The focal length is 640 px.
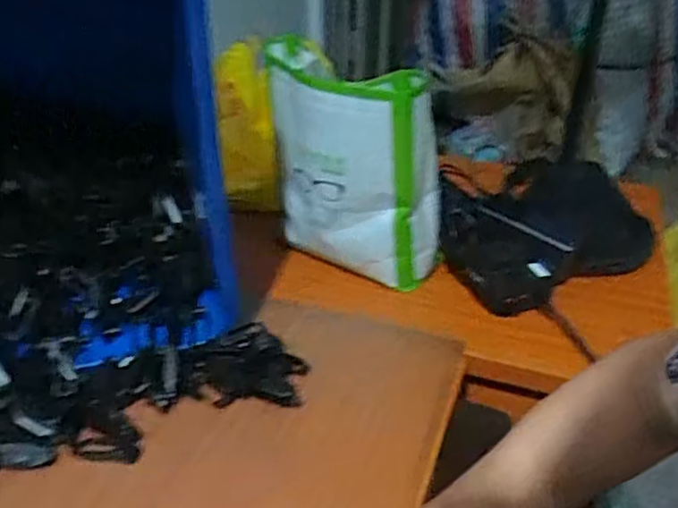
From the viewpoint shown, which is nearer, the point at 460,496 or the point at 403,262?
the point at 460,496

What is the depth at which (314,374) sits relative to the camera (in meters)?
0.632

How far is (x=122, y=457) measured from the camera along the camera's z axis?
1.776 feet

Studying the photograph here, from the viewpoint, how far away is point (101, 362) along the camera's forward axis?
2.025 feet

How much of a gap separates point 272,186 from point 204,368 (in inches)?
15.03

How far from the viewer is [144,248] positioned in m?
0.728

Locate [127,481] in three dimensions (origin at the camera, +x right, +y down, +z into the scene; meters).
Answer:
(-0.172, 0.185, 0.523)

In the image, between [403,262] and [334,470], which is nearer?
[334,470]

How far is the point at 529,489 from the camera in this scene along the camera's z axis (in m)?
0.423

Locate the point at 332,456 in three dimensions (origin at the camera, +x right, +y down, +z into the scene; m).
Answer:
(-0.006, 0.176, 0.561)

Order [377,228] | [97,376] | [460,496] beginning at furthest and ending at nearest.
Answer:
1. [377,228]
2. [97,376]
3. [460,496]

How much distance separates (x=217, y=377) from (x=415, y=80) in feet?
1.175

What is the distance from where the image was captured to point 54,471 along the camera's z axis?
522mm

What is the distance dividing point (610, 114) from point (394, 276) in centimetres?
227.1

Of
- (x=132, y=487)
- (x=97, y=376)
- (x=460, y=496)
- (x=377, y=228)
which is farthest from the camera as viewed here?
(x=377, y=228)

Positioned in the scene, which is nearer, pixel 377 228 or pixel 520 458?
pixel 520 458

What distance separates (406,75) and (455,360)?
0.994 ft

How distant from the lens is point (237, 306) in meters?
0.739

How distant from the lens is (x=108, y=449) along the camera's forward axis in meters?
0.543

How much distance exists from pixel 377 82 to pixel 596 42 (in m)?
1.307

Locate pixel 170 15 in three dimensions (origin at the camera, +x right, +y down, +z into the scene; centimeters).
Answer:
(-12.9, -18.2, 49.2)

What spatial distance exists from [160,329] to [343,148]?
274mm

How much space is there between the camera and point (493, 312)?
29.10 inches
